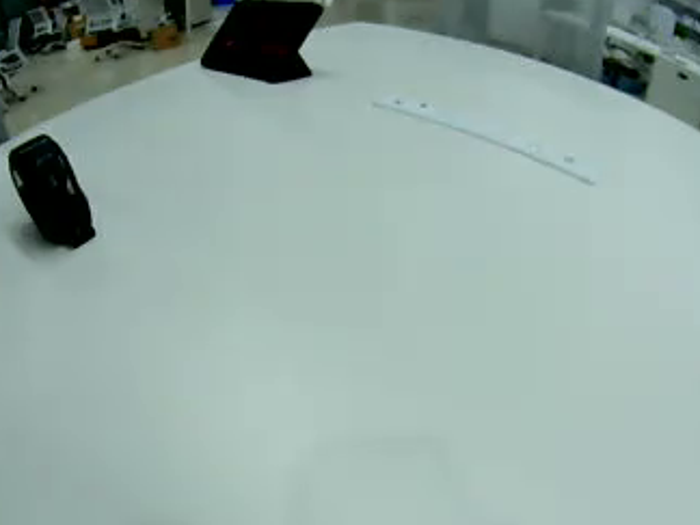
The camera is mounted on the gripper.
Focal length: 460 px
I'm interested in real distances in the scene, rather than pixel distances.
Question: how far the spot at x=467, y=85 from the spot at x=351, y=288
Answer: 479 mm.

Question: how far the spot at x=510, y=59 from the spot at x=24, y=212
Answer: 845 mm.

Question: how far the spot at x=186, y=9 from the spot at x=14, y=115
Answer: 1954 mm.

